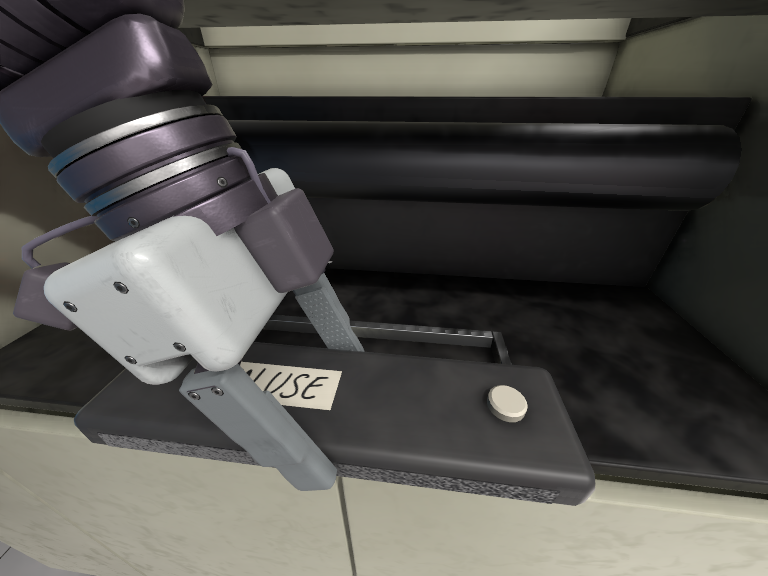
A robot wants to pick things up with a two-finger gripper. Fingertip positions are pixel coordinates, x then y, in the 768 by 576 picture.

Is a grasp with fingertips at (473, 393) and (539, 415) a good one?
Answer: Yes

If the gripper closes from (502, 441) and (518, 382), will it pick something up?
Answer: Yes

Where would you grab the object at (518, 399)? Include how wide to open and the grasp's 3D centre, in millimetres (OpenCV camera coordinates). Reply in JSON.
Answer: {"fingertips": [[470, 389], [544, 425]], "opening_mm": 44, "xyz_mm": [73, 71, 178]}

